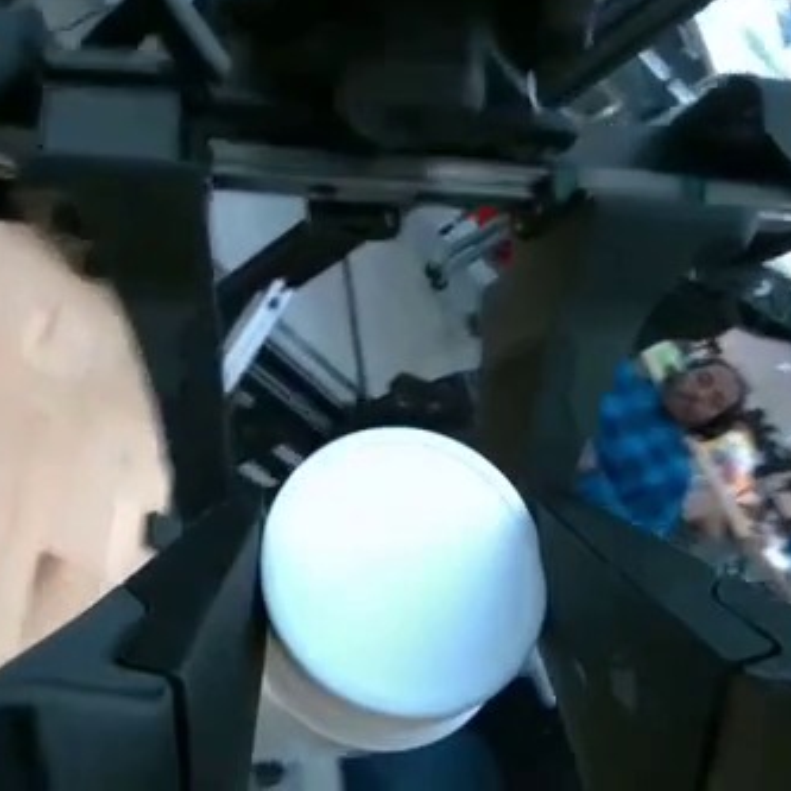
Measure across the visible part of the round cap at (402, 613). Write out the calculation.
Real size ~ 3.6 cm
Opposite edges: (402, 428), (402, 716)
Apparent size = 716 - 428 = 288 px
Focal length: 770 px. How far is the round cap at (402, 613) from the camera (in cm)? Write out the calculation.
Depth = focal length * real size / apparent size = 770 * 3.6 / 288 = 9.6 cm
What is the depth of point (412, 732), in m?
0.095
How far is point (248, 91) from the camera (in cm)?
12.9
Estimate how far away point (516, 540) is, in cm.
9.9
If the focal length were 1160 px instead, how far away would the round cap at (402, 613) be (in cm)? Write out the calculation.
Depth = focal length * real size / apparent size = 1160 * 3.6 / 288 = 14.5 cm
